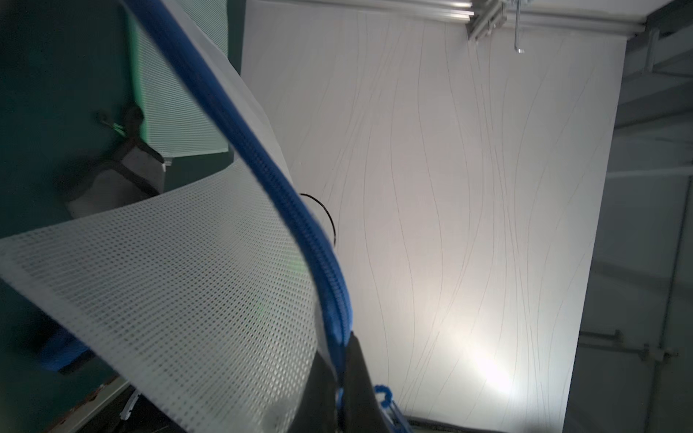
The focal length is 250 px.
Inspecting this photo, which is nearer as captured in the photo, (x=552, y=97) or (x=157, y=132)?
(x=157, y=132)

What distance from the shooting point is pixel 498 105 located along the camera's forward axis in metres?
0.602

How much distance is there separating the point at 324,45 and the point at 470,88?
37.3 cm

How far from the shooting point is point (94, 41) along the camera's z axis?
0.249m

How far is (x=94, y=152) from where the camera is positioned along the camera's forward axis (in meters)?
0.264

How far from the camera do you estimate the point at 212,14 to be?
1.423ft

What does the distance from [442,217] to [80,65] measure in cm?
65.7

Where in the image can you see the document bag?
(184,281)

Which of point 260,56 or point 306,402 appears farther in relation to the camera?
point 260,56

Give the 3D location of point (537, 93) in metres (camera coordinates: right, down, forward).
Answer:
(0.462, -0.280, 0.596)

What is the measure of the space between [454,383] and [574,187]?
1.807 ft

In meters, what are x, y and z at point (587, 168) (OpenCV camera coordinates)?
(0.587, -0.111, 0.604)

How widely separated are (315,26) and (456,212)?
0.559m

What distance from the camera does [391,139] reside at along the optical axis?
0.616 m

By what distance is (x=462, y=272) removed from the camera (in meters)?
0.634

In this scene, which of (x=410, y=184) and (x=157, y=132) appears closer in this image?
(x=157, y=132)

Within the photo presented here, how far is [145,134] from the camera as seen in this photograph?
0.320m

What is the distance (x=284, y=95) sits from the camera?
61.0 centimetres
